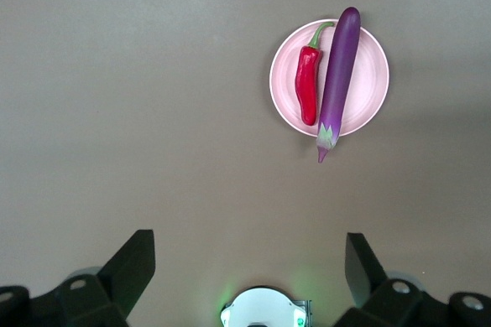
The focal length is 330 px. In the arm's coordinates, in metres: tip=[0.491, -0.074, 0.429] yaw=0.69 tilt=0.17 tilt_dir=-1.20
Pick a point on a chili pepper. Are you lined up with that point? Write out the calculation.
Chili pepper: at (310, 56)
Where the gripper would land: (277, 106)
Error right in the image: about 0.054 m
Error up in the image: about 0.084 m
Image right, in the arm's axes = (cos(yaw), sin(yaw)) = (cos(0.69), sin(0.69)) = (0.771, 0.637)
Image up, in the arm's axes = (-sin(yaw), cos(yaw)) = (-0.637, 0.771)
Move = error right * image right + error up * image up = 0.054 * (0.771, 0.637) + 0.084 * (-0.637, 0.771) = (-0.012, 0.099) m
Target = tip + move = (0.491, -0.074) + (-0.012, 0.099) = (0.479, 0.025) m
Distance to move = sqrt((-0.012)^2 + 0.099^2) = 0.100 m
Lined up (within 0.02 m)? 0.100 >= 0.02, so no
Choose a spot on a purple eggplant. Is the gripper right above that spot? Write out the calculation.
Purple eggplant: at (344, 48)
Where the gripper would land: (277, 106)
Error right in the image: about 0.104 m
Error up in the image: about 0.096 m
Image right, in the arm's axes = (cos(yaw), sin(yaw)) = (cos(0.69), sin(0.69)) = (0.771, 0.637)
Image up, in the arm's axes = (-sin(yaw), cos(yaw)) = (-0.637, 0.771)
Move = error right * image right + error up * image up = 0.104 * (0.771, 0.637) + 0.096 * (-0.637, 0.771) = (0.019, 0.140) m
Target = tip + move = (0.491, -0.074) + (0.019, 0.140) = (0.510, 0.066) m
Distance to move = sqrt(0.019^2 + 0.140^2) = 0.141 m
Lined up (within 0.02 m)? 0.141 >= 0.02, so no
